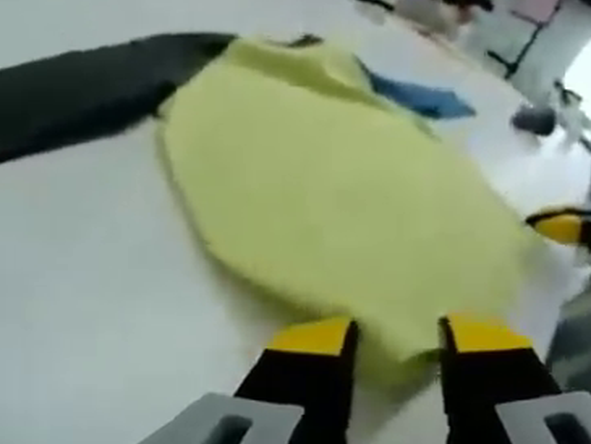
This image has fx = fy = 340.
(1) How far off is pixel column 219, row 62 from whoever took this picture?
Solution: About 34.1 centimetres.
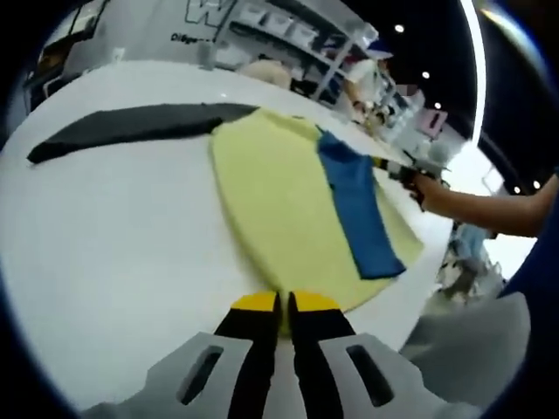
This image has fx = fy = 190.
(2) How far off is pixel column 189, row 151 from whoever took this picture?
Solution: About 19.2 centimetres.
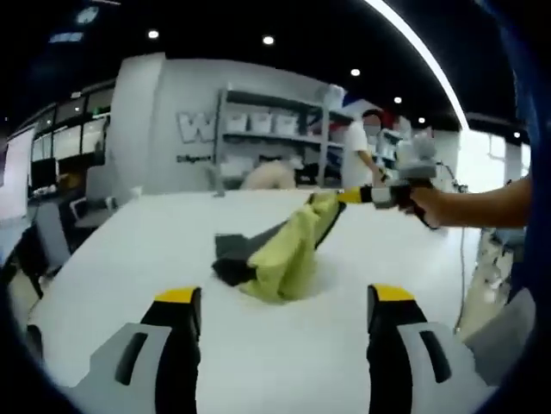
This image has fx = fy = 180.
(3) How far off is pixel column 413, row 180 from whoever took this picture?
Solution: About 24.1 centimetres.
